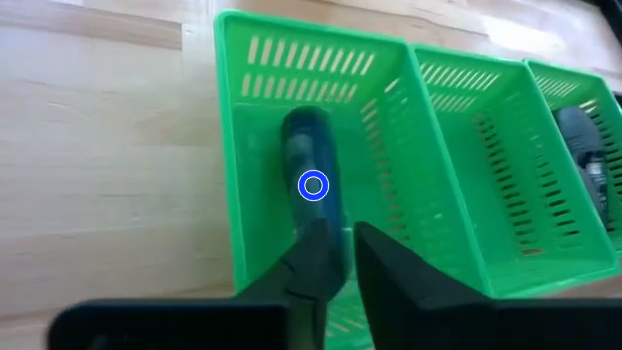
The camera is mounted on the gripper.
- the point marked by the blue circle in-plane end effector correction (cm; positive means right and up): (-1.0, +0.3)
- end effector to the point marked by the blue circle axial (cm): 3.9
